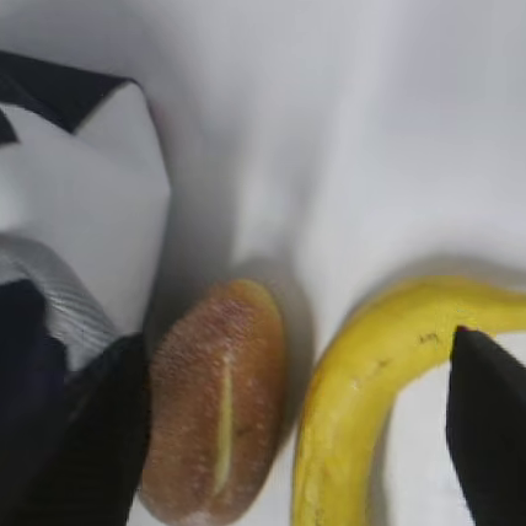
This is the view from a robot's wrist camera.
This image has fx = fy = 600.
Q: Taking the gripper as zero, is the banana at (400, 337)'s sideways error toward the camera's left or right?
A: Right.
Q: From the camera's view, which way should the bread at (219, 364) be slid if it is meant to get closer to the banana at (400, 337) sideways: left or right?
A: Right.
